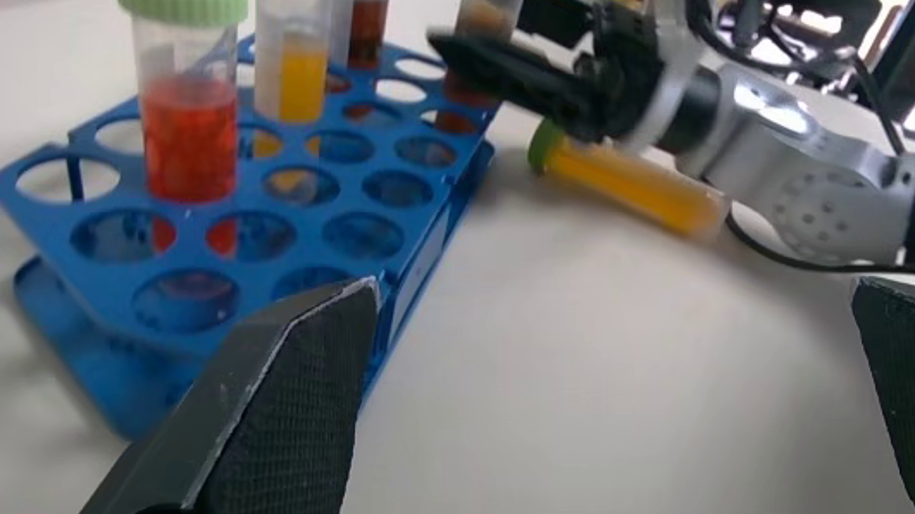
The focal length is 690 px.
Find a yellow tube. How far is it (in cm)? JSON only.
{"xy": [667, 197], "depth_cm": 37.5}
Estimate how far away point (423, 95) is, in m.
0.382
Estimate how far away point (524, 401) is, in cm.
25.2
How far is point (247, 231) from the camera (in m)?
0.235
